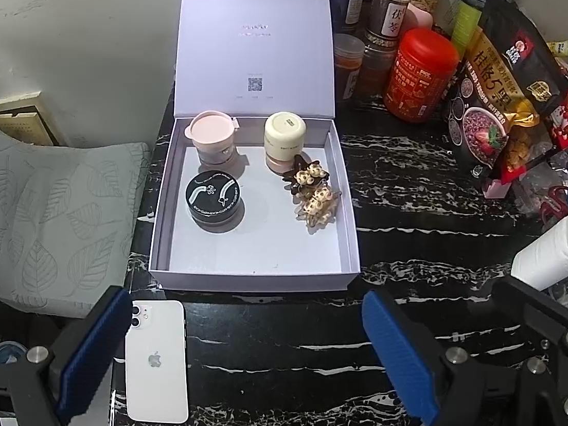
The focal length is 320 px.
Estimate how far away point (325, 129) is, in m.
0.419
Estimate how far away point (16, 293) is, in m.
0.572
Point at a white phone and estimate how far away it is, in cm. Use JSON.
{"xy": [154, 341], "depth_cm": 31.1}
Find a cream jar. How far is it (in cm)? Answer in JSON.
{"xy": [283, 127], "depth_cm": 37.8}
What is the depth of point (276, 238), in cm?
37.3
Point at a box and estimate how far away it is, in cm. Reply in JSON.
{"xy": [254, 55], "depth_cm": 40.2}
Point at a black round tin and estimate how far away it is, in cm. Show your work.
Position in the image: (211, 195)
Edges: (185, 198), (240, 198)
Span in pixels = 240 − 185 = 55 px
Physical span ≈ 6.5 cm
Depth = focal length × physical span ÷ span in pixels = 320 × 6.5 ÷ 55 = 37.8 cm
